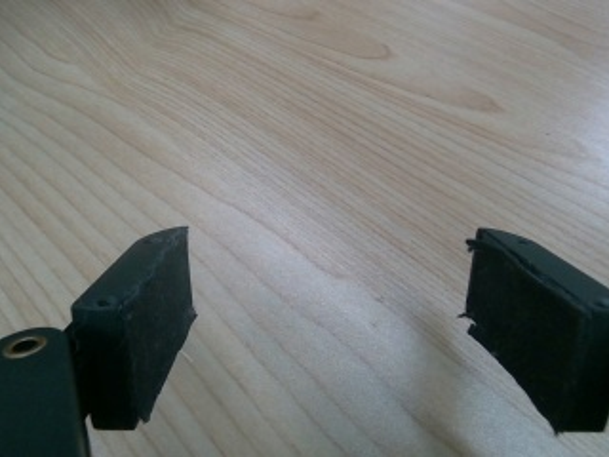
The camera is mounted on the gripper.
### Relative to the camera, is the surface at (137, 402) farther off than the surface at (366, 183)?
no

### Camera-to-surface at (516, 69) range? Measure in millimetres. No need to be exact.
172mm

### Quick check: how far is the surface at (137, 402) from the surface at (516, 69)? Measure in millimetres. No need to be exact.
182mm

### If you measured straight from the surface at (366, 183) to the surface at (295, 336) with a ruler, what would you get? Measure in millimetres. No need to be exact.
59mm

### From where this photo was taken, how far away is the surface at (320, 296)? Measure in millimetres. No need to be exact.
126mm

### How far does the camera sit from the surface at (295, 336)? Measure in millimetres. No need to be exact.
120mm

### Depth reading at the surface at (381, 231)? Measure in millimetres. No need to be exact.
136mm

